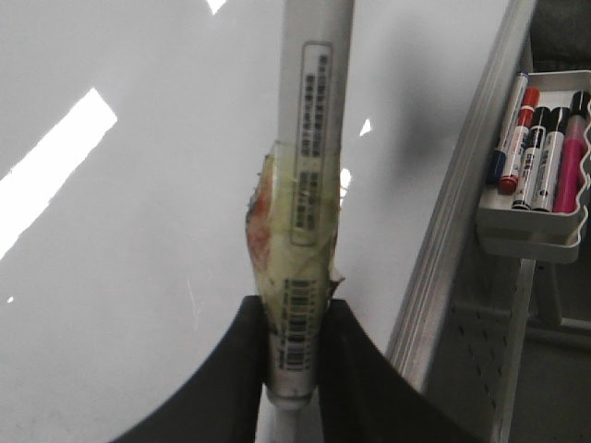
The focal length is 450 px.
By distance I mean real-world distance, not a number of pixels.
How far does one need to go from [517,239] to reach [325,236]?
372 mm

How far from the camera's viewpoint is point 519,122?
1.553ft

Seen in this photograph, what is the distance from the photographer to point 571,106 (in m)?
0.479

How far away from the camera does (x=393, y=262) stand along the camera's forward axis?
0.697 feet

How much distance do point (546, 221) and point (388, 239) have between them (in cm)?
23.3

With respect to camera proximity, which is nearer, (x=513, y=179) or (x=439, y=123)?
(x=439, y=123)

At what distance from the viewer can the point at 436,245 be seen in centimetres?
22.0

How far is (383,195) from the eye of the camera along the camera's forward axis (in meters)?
0.231

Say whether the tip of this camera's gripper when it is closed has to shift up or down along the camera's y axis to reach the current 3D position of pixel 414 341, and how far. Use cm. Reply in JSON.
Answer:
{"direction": "down", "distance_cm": 2.5}

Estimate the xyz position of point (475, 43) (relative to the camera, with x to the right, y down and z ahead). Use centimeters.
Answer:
(11.8, -10.5, 30.3)

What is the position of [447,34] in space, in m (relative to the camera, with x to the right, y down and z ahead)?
(0.100, -0.111, 0.303)

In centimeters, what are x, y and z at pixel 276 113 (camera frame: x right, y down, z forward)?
(-1.0, -4.4, 22.7)

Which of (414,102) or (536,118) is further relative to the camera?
(536,118)

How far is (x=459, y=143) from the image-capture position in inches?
10.02

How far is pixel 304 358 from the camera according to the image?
0.103 meters

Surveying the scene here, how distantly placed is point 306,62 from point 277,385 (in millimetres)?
72

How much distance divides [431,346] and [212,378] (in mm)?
135

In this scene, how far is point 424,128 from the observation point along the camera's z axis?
256 millimetres

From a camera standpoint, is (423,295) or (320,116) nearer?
(320,116)

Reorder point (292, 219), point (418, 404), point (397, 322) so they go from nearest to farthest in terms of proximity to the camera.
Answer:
1. point (418, 404)
2. point (292, 219)
3. point (397, 322)

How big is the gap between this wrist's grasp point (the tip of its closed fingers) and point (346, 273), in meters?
0.095

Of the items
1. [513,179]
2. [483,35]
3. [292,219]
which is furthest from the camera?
[513,179]

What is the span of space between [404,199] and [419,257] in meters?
0.032

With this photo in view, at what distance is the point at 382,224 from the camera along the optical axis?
0.223 meters

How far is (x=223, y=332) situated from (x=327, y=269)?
8.9 centimetres

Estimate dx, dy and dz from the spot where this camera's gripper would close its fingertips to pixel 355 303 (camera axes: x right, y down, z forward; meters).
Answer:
(0.027, 0.011, 0.085)

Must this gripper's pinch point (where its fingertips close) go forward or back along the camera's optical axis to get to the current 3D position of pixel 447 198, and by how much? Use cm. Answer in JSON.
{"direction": "forward", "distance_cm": 11.8}
